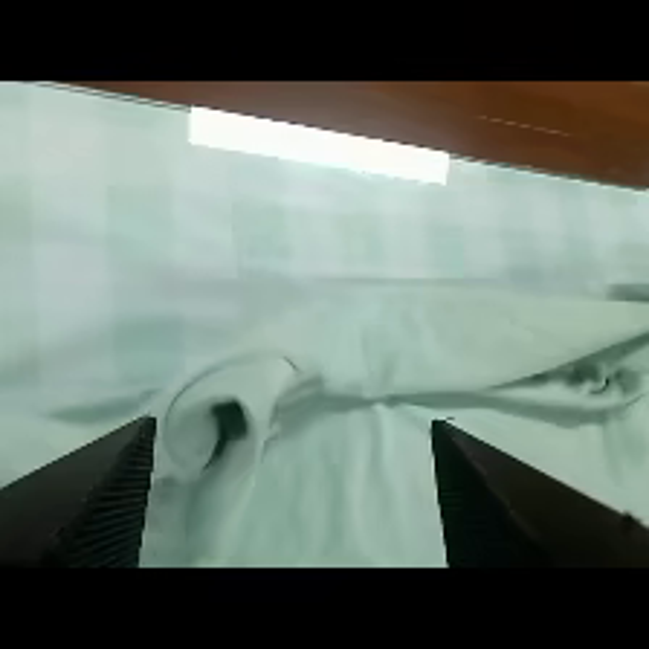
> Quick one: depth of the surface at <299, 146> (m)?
About 0.452m
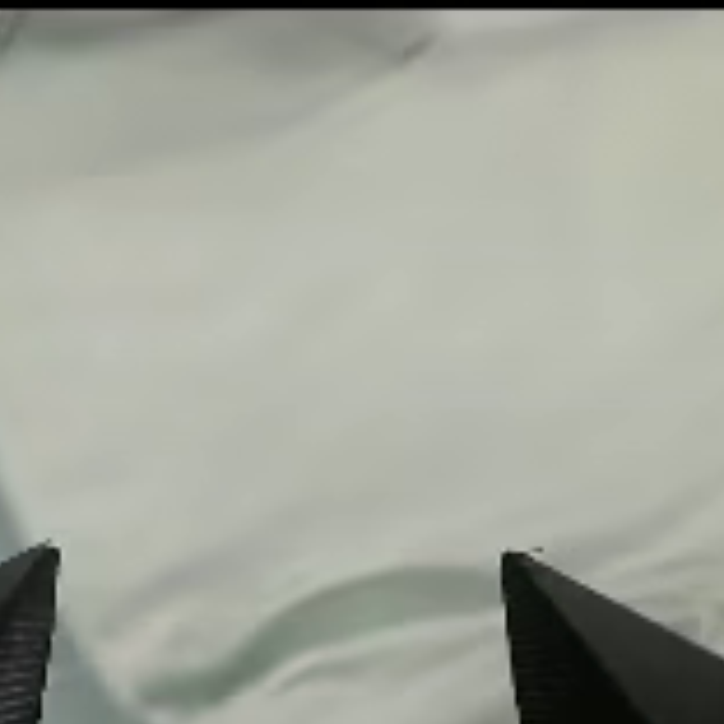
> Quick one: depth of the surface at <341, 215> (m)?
About 0.219m
